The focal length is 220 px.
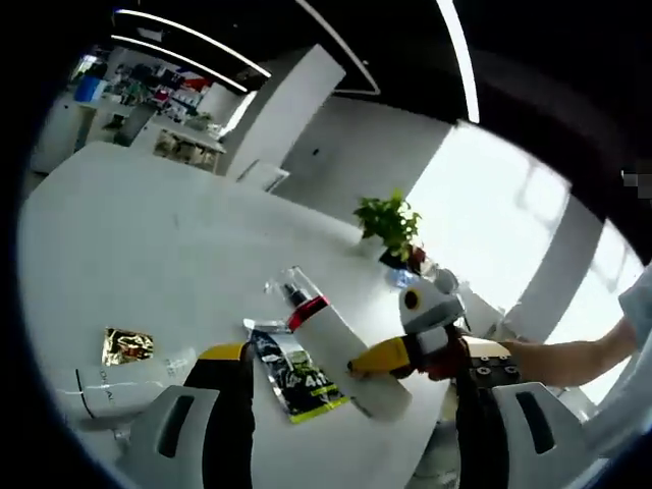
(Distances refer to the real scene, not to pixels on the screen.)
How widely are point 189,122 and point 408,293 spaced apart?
4356 millimetres

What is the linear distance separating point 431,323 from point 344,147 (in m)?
2.911

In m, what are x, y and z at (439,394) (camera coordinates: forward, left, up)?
(0.347, -0.191, -0.299)

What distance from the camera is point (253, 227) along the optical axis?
584 mm

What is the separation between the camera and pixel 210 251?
0.360 meters

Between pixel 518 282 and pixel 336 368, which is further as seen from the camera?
pixel 518 282

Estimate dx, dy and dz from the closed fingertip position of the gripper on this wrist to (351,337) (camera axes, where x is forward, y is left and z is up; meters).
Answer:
(0.042, -0.006, -0.020)

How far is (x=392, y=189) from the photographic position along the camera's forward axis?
238.2 centimetres

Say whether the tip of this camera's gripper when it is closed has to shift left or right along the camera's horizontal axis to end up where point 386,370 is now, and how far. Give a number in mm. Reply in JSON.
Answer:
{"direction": "right", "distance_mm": 32}

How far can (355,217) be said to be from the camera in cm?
258.9

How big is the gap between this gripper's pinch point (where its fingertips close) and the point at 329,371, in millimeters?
59

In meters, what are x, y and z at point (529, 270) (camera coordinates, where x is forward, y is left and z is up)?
(1.697, -1.936, -0.208)

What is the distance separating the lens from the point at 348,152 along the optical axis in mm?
2689

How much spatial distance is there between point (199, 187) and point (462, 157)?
2585 millimetres

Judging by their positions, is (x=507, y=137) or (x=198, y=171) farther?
(x=507, y=137)

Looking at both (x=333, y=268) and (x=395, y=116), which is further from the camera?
(x=395, y=116)

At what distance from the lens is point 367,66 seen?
1.968 metres

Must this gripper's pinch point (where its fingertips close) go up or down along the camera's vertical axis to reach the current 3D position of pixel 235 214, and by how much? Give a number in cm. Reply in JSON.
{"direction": "up", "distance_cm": 16.2}

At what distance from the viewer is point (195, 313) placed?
22.4 cm

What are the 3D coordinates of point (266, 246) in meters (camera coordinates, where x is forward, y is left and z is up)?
(0.534, 0.213, 0.013)

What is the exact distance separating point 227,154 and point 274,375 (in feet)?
9.231

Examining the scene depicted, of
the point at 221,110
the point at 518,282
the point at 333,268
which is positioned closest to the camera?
the point at 333,268

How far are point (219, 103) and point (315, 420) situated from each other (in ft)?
19.616

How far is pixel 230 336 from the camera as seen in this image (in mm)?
234

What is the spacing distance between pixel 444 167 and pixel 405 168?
477mm

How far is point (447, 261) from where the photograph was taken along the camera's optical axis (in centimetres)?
214.6

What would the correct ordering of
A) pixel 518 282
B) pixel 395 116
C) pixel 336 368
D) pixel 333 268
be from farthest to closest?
pixel 395 116
pixel 518 282
pixel 333 268
pixel 336 368
